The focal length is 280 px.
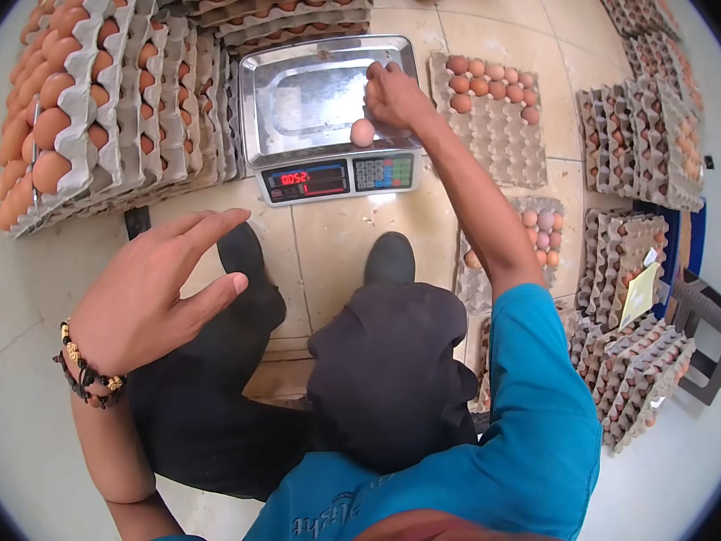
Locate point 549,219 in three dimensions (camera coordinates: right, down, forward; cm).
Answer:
(46.4, -11.9, 55.5)

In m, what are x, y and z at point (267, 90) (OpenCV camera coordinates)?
(-0.170, -0.331, 0.411)

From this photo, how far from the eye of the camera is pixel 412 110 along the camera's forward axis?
339 millimetres

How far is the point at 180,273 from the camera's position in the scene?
0.145 meters

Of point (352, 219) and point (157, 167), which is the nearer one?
point (157, 167)

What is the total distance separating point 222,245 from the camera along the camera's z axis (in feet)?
1.803

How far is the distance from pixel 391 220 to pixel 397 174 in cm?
11.0

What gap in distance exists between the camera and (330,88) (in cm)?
41.7

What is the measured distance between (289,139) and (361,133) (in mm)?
128

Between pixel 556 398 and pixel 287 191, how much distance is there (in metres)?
0.540

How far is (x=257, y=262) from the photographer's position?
544 mm

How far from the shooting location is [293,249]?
0.611m

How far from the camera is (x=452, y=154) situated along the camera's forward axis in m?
0.325

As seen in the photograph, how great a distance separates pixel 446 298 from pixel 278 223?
0.455 metres

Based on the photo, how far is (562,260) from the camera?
650 millimetres

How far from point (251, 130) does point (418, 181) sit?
0.344 m

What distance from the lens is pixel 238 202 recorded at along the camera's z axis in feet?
1.862

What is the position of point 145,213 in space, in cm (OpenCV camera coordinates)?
(-55.7, -14.3, 54.8)

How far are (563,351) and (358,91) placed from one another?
1.622 feet
